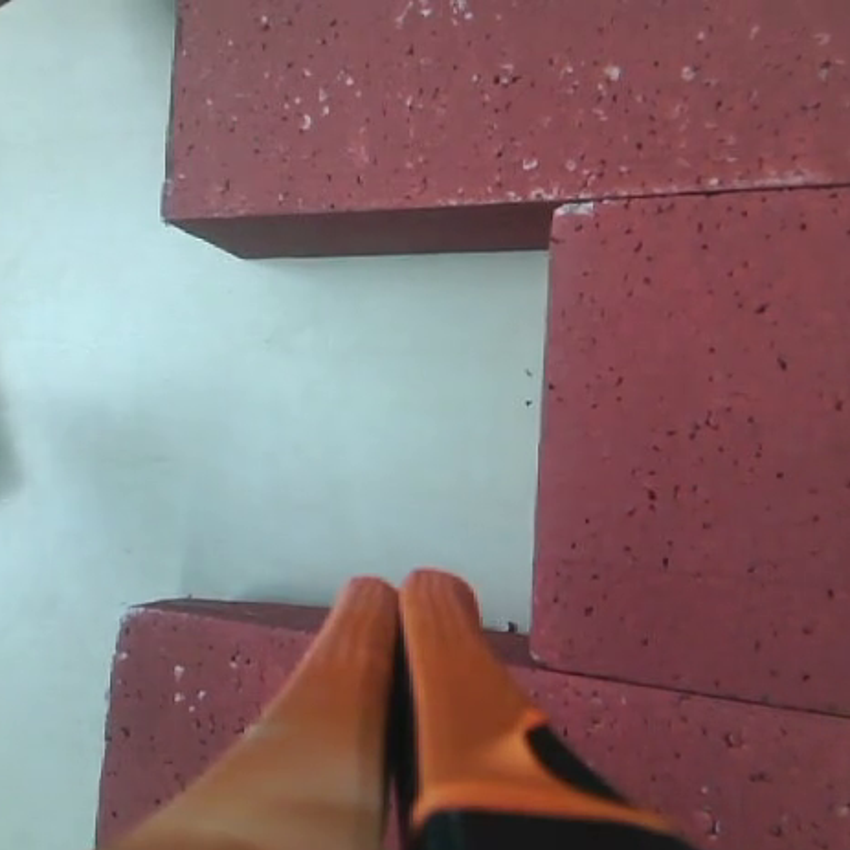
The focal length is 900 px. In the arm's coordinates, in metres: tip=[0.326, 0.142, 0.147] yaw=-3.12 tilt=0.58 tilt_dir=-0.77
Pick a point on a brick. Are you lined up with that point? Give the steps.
Brick: pixel (790, 794)
Spot straight below the gripper: (586, 552)
Offset right in the picture ≈ 0.045 m
Offset up in the picture ≈ -0.049 m
Picture right, in the arm's axes = (cos(yaw), sin(yaw)) = (cos(-3.12), sin(-3.12)) = (-1.000, -0.022)
Picture up, in the arm's axes = (-sin(yaw), cos(yaw)) = (0.022, -1.000)
Move = offset right × picture right + offset up × picture up = 0.045 × (-1.000, -0.022) + (-0.049) × (0.022, -1.000) = (-0.046, 0.048) m
Goal = tip + move = (0.326, 0.142) + (-0.046, 0.048) = (0.280, 0.190) m
Length of the move = √((-0.046)² + 0.048²) = 0.066 m
Lined up (within 0.02 m)? 0.066 ≥ 0.02, so no
